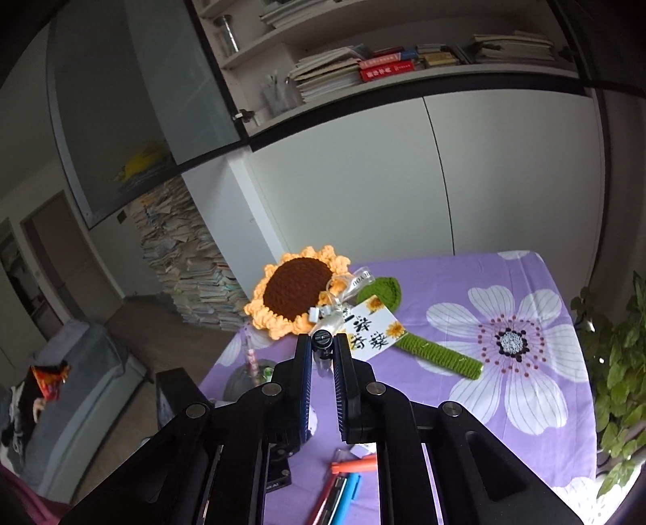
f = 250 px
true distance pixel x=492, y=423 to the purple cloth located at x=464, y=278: 0.253 metres
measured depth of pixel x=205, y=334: 1.467 metres
